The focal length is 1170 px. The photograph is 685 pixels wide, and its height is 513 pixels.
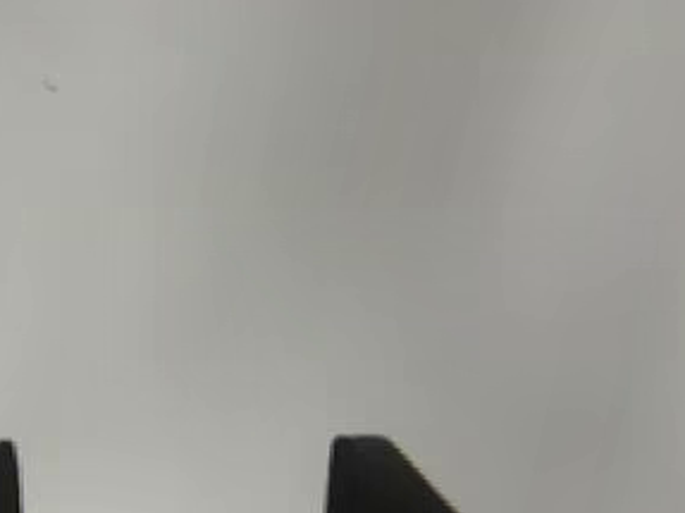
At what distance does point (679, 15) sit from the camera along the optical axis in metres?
0.319

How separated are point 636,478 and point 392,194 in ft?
0.302

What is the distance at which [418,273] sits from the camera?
30.3 cm

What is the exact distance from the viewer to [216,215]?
298mm

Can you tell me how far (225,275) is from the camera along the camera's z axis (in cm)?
29.7

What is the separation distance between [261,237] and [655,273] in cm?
9.9

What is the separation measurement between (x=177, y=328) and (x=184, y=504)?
4.4 cm

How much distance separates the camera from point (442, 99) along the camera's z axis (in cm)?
30.9

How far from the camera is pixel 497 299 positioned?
0.304 m

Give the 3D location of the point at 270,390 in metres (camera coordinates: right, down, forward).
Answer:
(-0.018, 0.034, 0.295)

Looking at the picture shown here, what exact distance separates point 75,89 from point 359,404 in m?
0.109

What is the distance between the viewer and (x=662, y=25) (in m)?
0.318

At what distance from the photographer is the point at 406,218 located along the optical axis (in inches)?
11.97

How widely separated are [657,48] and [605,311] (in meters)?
0.069

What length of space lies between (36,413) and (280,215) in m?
0.080

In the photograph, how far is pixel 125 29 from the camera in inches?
11.85

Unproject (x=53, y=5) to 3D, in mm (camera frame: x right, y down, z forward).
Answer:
(-75, -65, 299)

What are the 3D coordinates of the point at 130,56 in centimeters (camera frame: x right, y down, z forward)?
(-5.5, -5.2, 30.0)
